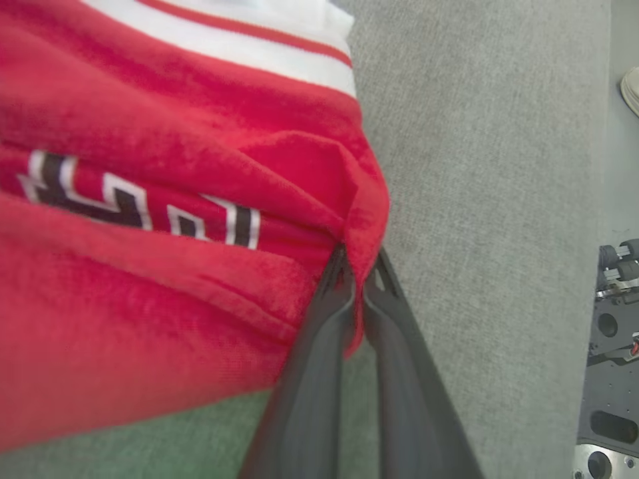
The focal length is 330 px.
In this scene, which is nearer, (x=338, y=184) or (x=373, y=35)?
(x=338, y=184)

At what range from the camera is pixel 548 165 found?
0.471ft

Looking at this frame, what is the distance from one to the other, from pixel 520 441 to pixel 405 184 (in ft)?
0.33

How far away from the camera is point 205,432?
9.3 centimetres

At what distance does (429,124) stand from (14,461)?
0.554ft

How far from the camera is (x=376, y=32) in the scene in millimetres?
138

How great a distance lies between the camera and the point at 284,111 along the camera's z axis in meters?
0.11

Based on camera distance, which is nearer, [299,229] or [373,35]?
[299,229]

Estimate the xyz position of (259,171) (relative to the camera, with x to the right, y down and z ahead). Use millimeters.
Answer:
(-19, -22, 104)

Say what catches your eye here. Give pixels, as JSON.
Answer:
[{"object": "garment", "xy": [120, 279]}]

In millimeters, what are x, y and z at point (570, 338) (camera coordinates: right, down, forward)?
(102, 40, 123)

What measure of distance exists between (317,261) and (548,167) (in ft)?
0.40

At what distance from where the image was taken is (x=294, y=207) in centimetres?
10.6

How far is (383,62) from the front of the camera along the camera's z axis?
0.13 m

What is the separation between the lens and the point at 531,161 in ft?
0.46

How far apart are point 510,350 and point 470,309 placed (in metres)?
0.02

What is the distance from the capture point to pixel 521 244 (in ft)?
0.42

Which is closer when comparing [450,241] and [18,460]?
[18,460]
